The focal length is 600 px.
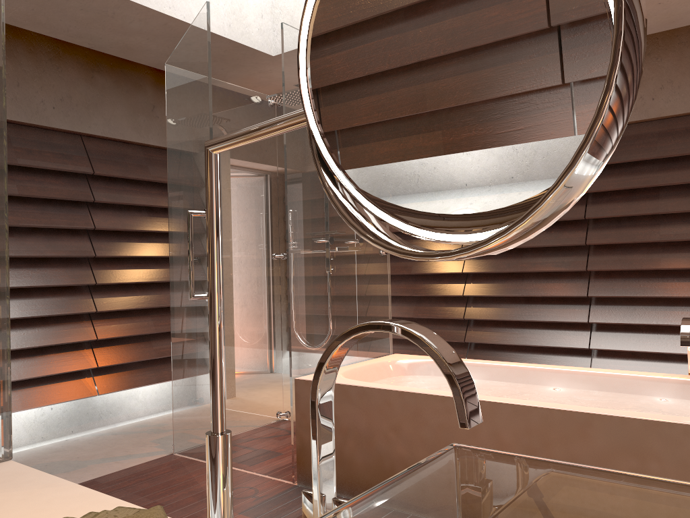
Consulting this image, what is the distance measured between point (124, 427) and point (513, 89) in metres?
4.16

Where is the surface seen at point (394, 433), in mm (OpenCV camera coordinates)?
(207, 728, 2497)

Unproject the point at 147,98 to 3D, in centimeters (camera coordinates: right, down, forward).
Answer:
(-151, -122, 455)

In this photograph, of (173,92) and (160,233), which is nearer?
(173,92)

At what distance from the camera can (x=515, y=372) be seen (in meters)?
3.02

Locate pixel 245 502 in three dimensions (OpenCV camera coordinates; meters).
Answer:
(-0.44, 1.06, 2.62)

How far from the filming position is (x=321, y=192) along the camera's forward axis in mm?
3057

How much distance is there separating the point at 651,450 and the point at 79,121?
389 centimetres

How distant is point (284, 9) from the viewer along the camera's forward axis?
4.09 metres

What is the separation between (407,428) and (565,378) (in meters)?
0.90

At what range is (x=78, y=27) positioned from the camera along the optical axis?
141 inches

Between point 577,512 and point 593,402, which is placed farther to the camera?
point 593,402

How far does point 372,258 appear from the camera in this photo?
3.42 metres

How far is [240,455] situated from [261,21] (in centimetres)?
280

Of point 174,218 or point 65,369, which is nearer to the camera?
point 174,218

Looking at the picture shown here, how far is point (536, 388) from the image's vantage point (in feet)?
9.33

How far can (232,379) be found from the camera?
12.2ft

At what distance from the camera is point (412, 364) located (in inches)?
130

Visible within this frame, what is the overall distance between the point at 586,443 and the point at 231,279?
91.9 inches

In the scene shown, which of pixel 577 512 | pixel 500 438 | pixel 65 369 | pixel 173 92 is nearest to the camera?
pixel 577 512

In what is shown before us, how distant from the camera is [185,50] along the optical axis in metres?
2.96

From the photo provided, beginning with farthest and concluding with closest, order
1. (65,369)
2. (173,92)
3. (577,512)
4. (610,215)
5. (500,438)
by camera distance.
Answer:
1. (610,215)
2. (65,369)
3. (173,92)
4. (500,438)
5. (577,512)

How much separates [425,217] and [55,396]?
4123 mm
